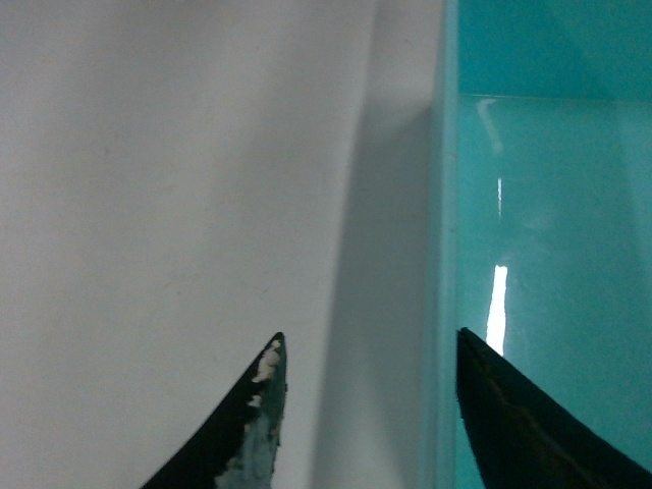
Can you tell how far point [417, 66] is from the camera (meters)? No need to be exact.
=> Maybe 0.24 meters.
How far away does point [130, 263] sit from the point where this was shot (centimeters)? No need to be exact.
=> I'd estimate 20 centimeters.
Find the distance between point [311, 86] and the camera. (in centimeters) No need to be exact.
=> The depth is 24 centimeters.
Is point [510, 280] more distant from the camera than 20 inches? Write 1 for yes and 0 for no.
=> 0
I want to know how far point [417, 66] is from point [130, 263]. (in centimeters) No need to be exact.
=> Straight line: 19 centimeters.
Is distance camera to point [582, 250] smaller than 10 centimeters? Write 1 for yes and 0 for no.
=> 0
